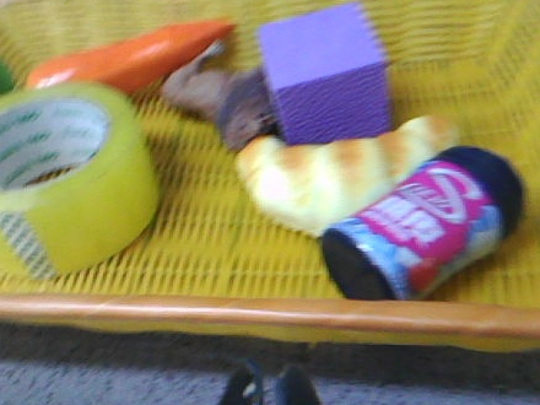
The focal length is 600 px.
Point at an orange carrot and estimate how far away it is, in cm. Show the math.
Position in the image: (128, 55)
Edges: (125, 40), (139, 89)
Size in pixels = sqrt((139 - 125)^2 + (89 - 40)^2) = 51 px
Physical size ≈ 3.2 cm
Distance from the camera = focal length * physical size / size in pixels = 600 * 3.2 / 51 = 37.6 cm
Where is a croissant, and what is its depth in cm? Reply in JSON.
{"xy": [336, 168], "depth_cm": 28.4}
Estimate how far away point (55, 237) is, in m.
0.295
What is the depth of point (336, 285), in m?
0.271
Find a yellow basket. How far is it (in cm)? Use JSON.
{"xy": [233, 316], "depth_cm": 20.2}
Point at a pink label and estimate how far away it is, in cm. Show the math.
Position in the image: (422, 223)
Edges: (402, 182), (461, 251)
Size in pixels = sqrt((461 - 402)^2 + (251 - 182)^2) = 91 px
Physical size ≈ 3.8 cm
Distance from the camera = focal length * physical size / size in pixels = 600 * 3.8 / 91 = 25.1 cm
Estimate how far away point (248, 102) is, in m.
0.349
